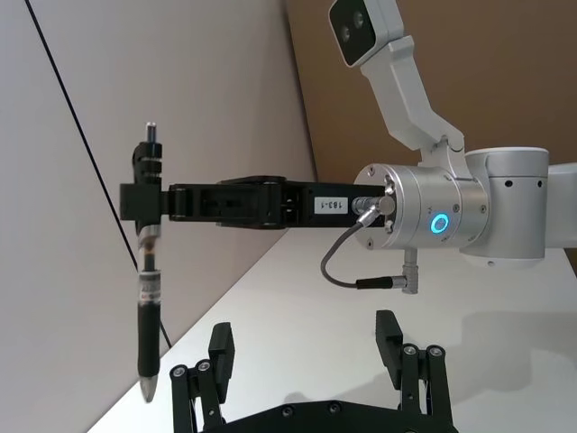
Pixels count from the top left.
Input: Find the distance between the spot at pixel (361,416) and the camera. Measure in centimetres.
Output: 12.1 cm
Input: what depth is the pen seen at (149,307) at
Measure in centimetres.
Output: 18.7 cm
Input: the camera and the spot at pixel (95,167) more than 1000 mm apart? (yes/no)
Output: no
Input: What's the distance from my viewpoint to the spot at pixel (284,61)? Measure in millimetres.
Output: 817 mm
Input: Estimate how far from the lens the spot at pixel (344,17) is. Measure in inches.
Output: 9.5 in
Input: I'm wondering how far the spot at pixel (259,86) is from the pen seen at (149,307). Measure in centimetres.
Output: 61.9 cm
